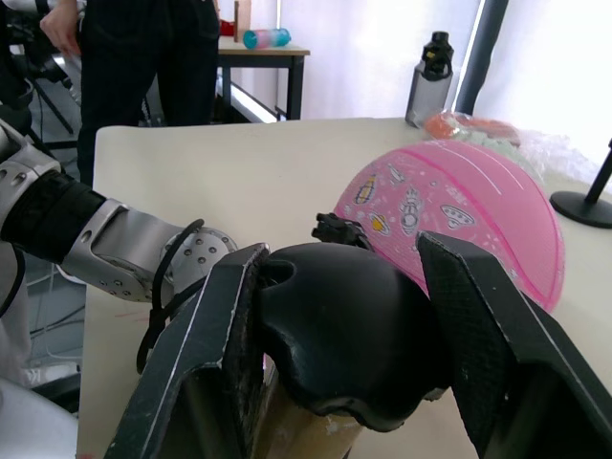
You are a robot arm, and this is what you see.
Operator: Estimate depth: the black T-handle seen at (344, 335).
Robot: 7.0 centimeters from the camera.
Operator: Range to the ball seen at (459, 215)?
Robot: It's about 21.8 centimeters away.
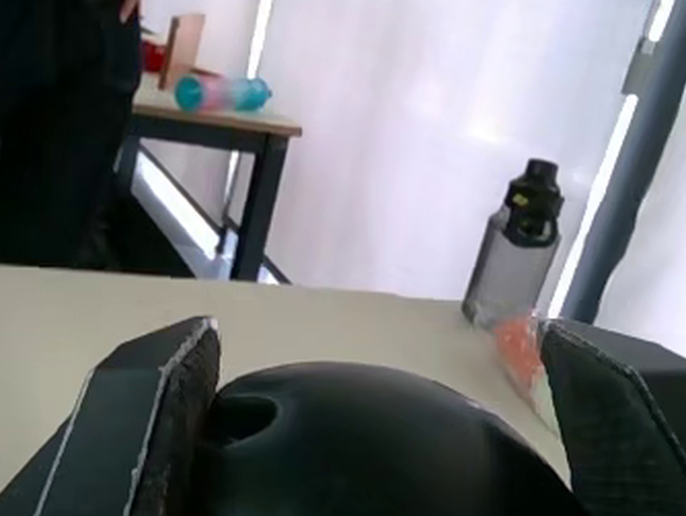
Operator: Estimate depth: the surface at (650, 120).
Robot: 107.0 centimeters from the camera.
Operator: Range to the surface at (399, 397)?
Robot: It's about 8.8 centimeters away.
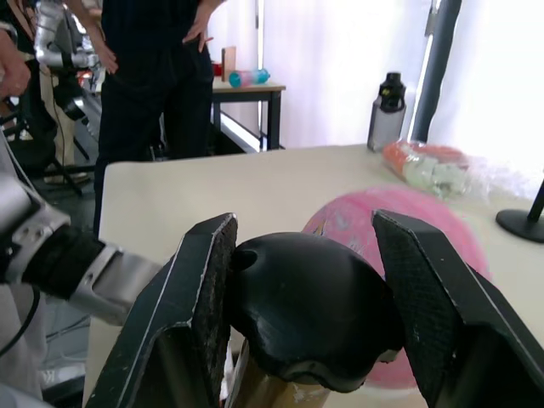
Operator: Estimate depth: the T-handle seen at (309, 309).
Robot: 7.0 centimeters from the camera.
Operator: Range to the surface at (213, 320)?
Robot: It's about 6.8 centimeters away.
